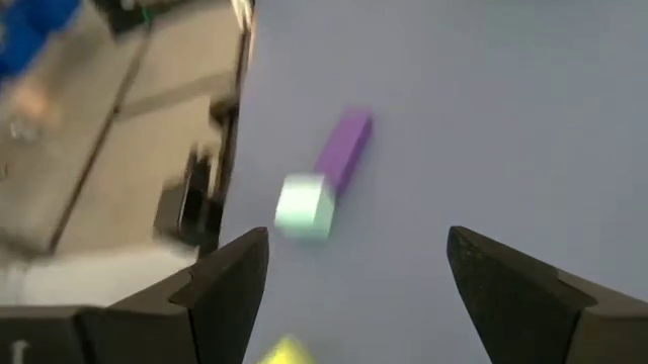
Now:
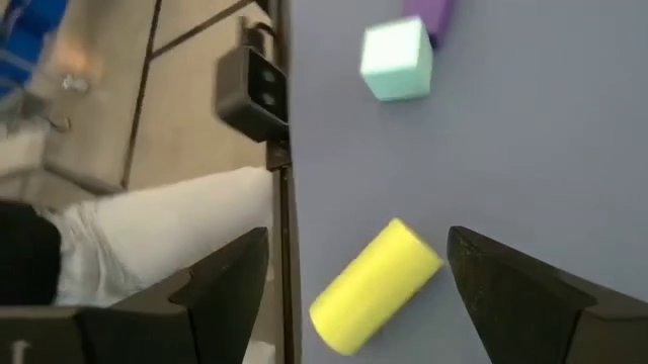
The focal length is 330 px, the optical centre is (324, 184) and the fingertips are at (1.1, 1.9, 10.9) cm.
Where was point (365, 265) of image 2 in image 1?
out of view
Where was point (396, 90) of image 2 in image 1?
[301, 232]
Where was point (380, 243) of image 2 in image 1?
[271, 357]
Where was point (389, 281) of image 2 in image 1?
out of view
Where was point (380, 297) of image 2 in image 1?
out of view
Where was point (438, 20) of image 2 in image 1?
[341, 176]
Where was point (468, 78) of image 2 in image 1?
[357, 229]
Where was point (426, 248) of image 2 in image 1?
[307, 359]
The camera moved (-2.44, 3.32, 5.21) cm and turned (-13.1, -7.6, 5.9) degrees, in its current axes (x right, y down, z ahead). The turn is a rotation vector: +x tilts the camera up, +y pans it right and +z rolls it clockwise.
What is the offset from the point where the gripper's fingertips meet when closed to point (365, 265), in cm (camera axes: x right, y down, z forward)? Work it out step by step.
Same point in image 1: out of view, so can't triangulate
Estimated depth ≈ 14.5 cm
Right of the camera = (x - centre x) * depth / focal length = (365 - 324) * 14.5 / 330 = 1.8 cm
Down from the camera = (y - centre y) * depth / focal length = (265 - 184) * 14.5 / 330 = 3.6 cm
Offset = (right, down, depth) - fingertips = (1.8, 3.6, 14.5) - (1.1, 1.9, 10.9) = (0.7, 1.7, 3.6) cm
Between the fingers? no
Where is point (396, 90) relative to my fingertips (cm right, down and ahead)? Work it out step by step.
Same point in image 1: (301, 232)
Lens distortion: small
Without the rotation = (301, 232) rotated by (13.1, 7.6, -5.9) degrees = (346, 156)
Disparity in y = 156 - 90 = 66 px
Pixels from centre = 156 - 184 = -28 px
Depth = (focal length * move down - pixels from centre * move ahead) / disparity = (330 * 3.32 - (-28) * 5.21) / 66 = (1095.6 - (-145.88)) / 66 = 1241.48 / 66 = 18.8 cm
Right of the camera = (x - centre x) * depth / focal length = (396 - 324) * 18.8 / 330 = 4.1 cm
Down from the camera = (y - centre y) * depth / focal length = (90 - 184) * 18.8 / 330 = -5.4 cm
Offset = (right, down, depth) - fingertips = (4.1, -5.4, 18.8) - (1.1, 1.9, 10.9) = (3.0, -7.3, 7.9) cm
Between the fingers? no
